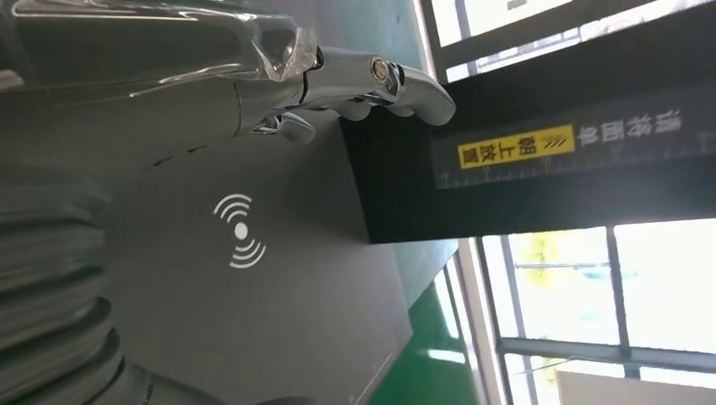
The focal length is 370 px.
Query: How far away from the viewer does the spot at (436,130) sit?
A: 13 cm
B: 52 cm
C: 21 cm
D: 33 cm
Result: D
